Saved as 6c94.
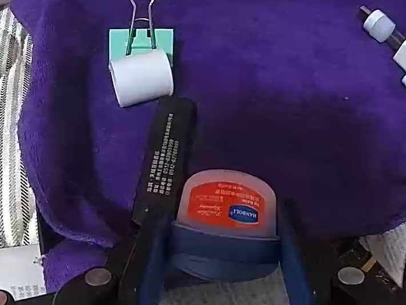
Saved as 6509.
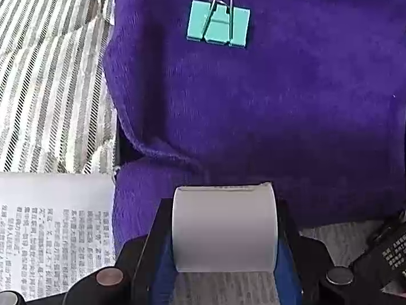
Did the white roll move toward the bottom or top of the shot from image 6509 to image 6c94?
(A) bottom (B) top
B
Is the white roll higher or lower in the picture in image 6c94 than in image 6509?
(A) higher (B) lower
A
